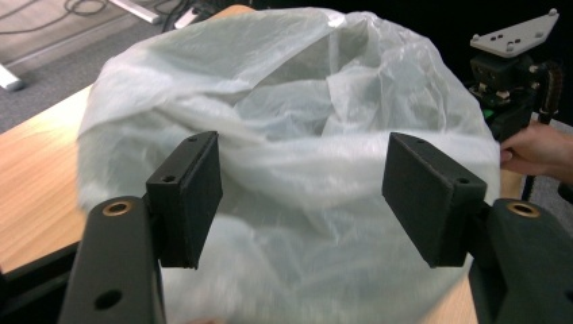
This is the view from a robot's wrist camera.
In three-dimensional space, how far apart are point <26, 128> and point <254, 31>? 358 millimeters
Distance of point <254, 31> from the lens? 228 millimeters
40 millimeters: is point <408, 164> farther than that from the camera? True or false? true
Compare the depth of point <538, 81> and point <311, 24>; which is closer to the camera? point <311, 24>
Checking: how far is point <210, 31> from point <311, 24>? 78 millimeters
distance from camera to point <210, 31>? 217 millimeters
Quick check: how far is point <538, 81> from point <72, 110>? 557 millimeters
